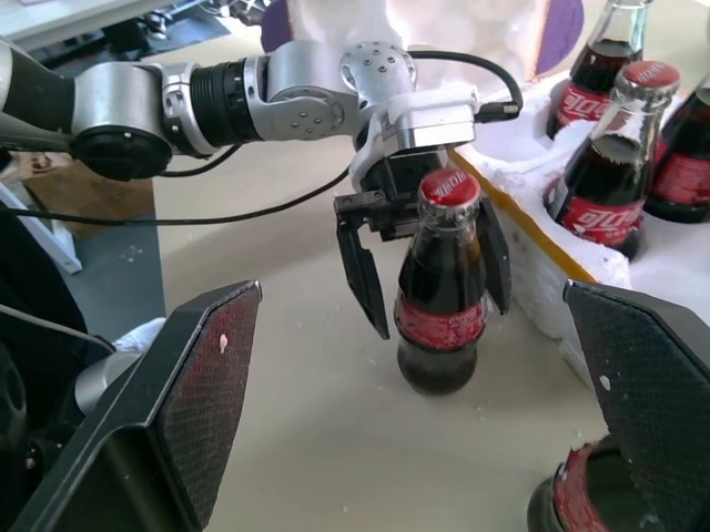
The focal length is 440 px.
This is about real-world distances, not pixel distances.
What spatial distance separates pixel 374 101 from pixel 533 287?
6.56 inches

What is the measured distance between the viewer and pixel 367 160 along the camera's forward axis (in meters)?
0.27

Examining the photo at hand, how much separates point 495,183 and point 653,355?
24.3 cm

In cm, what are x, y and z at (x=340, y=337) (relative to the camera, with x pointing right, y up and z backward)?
(-0.8, -5.9, -35.9)

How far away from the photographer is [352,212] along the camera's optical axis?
26.0 cm

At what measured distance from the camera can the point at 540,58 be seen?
0.48m

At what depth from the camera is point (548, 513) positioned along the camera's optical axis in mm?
226

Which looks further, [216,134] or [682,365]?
[216,134]

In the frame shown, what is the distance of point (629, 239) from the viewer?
0.902ft

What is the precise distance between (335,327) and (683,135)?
10.70 inches

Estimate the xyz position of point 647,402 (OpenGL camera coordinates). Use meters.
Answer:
(0.049, -0.023, -0.071)

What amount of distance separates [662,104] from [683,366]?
203 mm

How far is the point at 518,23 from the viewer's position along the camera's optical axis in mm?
427

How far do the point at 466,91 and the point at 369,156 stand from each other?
65 mm

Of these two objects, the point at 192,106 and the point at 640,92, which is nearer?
the point at 640,92

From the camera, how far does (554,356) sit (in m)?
0.32

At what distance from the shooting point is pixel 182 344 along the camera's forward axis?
0.07 m

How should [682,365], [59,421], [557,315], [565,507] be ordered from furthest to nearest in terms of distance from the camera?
[59,421] > [557,315] > [565,507] > [682,365]

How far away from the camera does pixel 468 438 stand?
0.30 m

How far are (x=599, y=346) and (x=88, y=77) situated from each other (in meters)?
0.35

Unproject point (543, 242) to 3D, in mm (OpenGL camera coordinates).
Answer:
(119, 14, -268)

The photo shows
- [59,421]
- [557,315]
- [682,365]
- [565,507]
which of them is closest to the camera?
[682,365]
